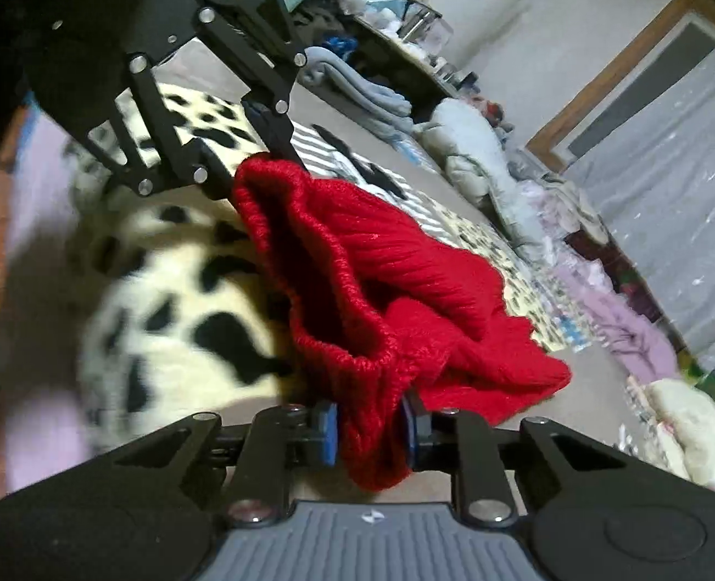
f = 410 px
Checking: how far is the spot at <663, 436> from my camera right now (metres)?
0.81m
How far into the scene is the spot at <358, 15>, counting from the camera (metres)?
1.42m
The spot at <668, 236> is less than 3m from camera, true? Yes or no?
yes
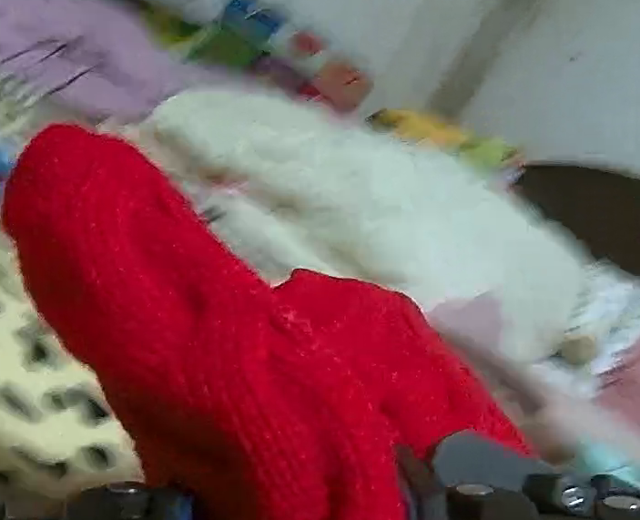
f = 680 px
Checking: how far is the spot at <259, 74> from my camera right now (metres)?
1.76m
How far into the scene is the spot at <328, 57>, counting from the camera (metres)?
1.83m
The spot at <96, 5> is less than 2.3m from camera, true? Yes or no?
yes
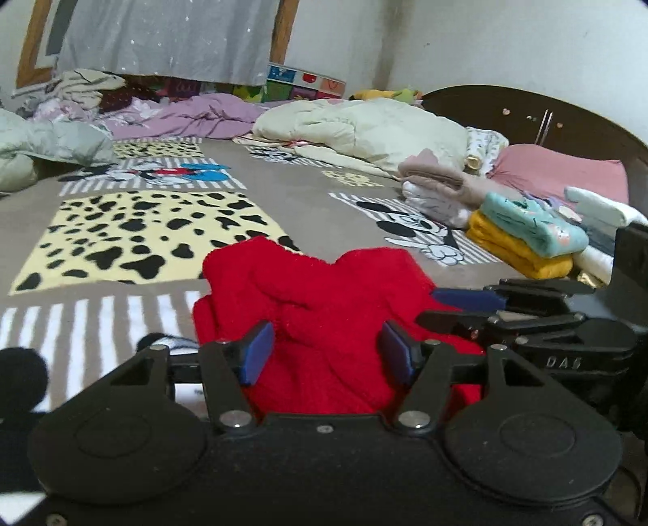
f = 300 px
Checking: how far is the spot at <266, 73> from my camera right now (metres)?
1.37m
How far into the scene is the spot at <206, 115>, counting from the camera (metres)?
1.04m
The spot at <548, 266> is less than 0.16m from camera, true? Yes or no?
no
